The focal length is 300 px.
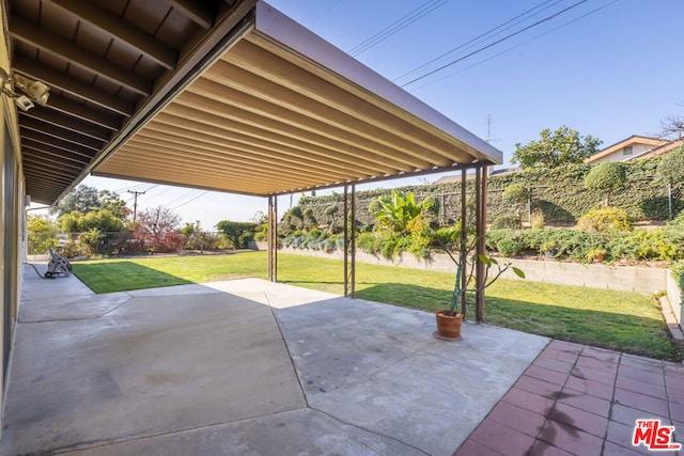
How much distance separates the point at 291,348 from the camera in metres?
3.62

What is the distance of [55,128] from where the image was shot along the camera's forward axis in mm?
3359

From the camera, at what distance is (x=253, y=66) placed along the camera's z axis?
208cm

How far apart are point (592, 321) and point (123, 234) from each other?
18211 mm

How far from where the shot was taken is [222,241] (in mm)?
18188

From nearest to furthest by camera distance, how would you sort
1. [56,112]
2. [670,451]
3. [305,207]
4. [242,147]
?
[670,451]
[56,112]
[242,147]
[305,207]

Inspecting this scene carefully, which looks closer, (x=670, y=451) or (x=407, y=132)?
(x=670, y=451)

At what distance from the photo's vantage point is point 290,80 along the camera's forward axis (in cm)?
227

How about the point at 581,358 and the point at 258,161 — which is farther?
the point at 258,161

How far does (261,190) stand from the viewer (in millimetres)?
8047

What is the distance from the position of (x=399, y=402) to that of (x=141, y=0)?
3107 millimetres

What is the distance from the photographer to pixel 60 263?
343 inches

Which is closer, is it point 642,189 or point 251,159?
point 251,159

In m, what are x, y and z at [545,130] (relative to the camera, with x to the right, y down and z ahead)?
(11.23, -5.37, 16.80)

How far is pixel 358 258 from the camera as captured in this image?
12789mm

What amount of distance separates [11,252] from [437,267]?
32.2 feet

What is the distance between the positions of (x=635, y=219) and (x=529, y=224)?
2.70m

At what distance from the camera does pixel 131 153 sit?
4332 millimetres

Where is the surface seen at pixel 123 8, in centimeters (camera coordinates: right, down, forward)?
(-119, -119, 165)

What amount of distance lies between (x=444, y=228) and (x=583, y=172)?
15.5 ft

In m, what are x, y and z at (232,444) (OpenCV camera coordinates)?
(-0.69, 1.37, 1.92)

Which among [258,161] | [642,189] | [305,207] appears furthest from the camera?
[305,207]

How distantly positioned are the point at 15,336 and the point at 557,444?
5.89 m
